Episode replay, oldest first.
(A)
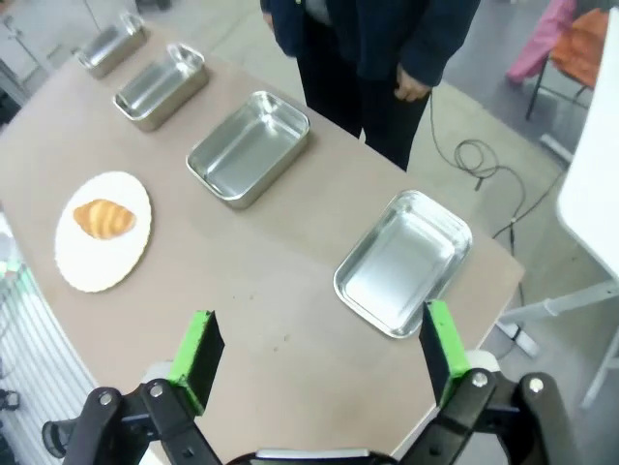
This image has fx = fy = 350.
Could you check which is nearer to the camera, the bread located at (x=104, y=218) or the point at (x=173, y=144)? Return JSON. {"answer": "bread located at (x=104, y=218)"}
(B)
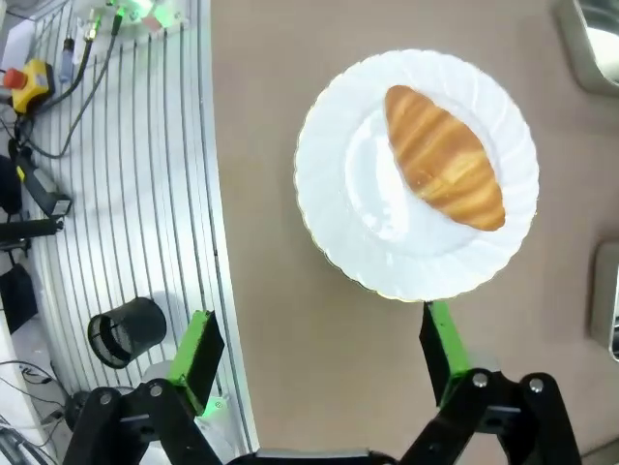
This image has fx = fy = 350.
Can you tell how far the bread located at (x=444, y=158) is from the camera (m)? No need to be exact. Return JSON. {"answer_m": 0.26}
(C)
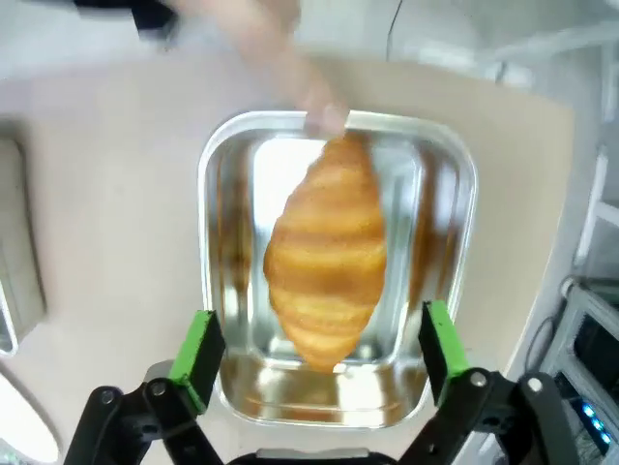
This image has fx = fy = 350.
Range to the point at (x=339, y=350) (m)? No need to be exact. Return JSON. {"answer_m": 0.20}
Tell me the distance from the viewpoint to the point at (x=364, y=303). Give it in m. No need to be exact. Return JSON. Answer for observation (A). {"answer_m": 0.48}
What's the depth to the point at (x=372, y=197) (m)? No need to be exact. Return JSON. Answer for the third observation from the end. {"answer_m": 0.53}
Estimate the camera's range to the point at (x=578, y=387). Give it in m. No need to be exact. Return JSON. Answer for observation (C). {"answer_m": 0.96}
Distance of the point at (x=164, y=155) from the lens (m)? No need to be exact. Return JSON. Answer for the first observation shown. {"answer_m": 0.59}
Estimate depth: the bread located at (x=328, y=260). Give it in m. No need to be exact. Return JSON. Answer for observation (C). {"answer_m": 0.17}
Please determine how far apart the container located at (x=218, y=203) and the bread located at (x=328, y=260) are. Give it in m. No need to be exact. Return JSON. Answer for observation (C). {"answer_m": 0.06}
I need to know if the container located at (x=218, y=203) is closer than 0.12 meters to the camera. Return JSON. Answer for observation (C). {"answer": false}
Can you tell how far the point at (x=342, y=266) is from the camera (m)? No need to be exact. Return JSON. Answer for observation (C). {"answer_m": 0.17}
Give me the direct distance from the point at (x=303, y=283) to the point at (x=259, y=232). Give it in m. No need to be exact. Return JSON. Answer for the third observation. {"answer_m": 0.05}
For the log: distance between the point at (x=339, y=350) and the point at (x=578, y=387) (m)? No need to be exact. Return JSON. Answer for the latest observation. {"answer_m": 1.35}
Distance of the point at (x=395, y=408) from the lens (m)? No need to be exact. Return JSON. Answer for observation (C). {"answer_m": 0.20}
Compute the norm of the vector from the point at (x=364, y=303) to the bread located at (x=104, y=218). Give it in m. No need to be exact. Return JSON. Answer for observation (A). {"answer_m": 0.44}
